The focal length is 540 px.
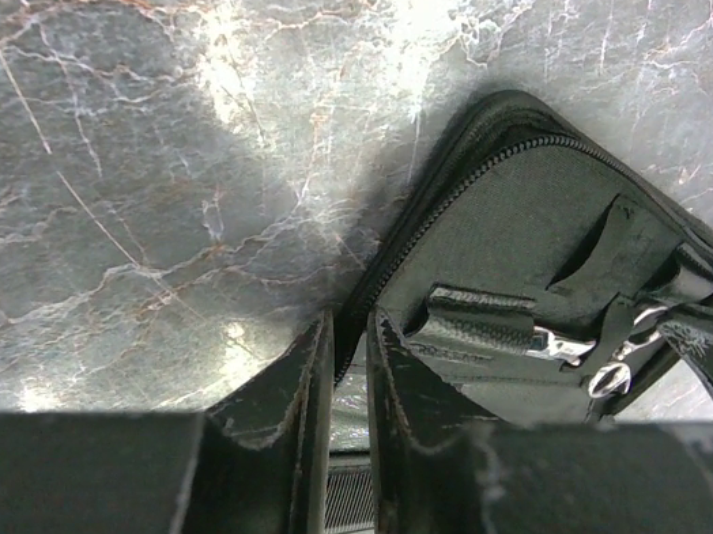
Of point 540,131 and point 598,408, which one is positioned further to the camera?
point 598,408

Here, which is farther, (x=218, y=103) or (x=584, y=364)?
(x=584, y=364)

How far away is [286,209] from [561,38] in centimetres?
8.5

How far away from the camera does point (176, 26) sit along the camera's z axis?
0.09m

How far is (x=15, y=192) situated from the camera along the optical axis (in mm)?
94

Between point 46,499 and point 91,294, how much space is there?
3.52 inches

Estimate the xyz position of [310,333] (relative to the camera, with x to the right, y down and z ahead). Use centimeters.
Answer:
(-1.1, 1.5, 12.4)

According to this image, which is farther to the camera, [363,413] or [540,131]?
[363,413]

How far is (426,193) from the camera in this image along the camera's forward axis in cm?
13.8

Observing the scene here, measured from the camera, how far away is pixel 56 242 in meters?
0.10

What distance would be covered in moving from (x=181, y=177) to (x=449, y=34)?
2.67 inches

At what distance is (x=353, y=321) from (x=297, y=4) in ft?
0.27

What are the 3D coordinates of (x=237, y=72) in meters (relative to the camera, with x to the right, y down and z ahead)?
(-0.023, -0.037, 0.101)

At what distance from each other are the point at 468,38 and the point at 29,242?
0.10 m

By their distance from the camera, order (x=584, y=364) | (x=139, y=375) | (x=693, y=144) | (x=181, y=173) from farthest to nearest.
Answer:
(x=584, y=364) → (x=693, y=144) → (x=139, y=375) → (x=181, y=173)

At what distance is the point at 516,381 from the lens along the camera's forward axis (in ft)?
0.71

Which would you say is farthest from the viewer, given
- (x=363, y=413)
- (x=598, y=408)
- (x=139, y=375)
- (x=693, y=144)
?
(x=598, y=408)

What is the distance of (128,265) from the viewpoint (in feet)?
0.37

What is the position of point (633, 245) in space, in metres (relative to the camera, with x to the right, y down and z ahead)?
(0.103, -0.008, 0.198)

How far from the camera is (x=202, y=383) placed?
14.2 centimetres

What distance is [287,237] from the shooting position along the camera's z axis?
12.9cm

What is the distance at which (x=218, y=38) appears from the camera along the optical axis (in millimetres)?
96

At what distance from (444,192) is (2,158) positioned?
0.316ft
